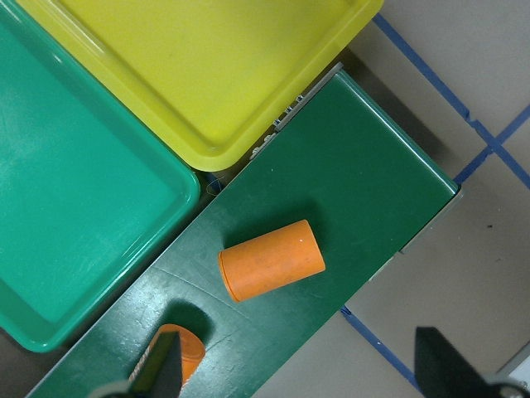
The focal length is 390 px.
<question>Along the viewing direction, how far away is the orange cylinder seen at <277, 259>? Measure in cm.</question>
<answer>That's 31.2 centimetres.</answer>
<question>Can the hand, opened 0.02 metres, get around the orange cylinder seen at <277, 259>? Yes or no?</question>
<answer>No.</answer>
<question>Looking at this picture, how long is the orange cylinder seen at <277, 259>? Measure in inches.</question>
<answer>My estimate is 3.2 inches.</answer>
